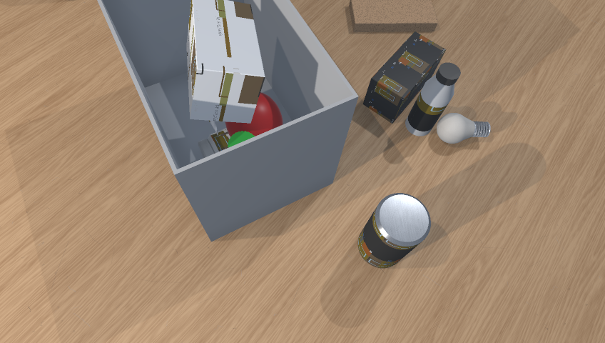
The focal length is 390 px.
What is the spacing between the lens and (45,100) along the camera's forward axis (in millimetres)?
645

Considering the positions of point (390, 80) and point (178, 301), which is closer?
point (178, 301)

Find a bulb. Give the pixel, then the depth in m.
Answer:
(460,128), 0.610 m

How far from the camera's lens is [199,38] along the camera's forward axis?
0.413 m

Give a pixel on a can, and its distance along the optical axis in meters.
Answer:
(394, 230), 0.451 meters

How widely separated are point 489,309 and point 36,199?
659mm

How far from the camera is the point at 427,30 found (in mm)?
756

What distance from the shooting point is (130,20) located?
1.792 ft

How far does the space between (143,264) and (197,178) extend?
225mm

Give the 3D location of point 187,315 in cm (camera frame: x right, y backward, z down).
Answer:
(-15.0, -51.3, 18.7)

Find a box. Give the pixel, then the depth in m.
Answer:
(403, 76), 0.618 m

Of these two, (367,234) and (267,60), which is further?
(267,60)

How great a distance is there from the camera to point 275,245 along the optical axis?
560 millimetres

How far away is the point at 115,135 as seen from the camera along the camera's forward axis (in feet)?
2.046

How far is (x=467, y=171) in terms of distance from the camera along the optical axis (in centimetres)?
62.9

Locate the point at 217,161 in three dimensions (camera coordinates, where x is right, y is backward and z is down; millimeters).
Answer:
(-81, -378, -10)

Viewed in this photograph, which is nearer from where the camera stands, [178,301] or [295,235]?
[178,301]

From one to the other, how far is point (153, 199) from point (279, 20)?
1.022 ft

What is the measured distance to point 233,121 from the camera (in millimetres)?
458

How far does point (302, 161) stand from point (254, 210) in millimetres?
109
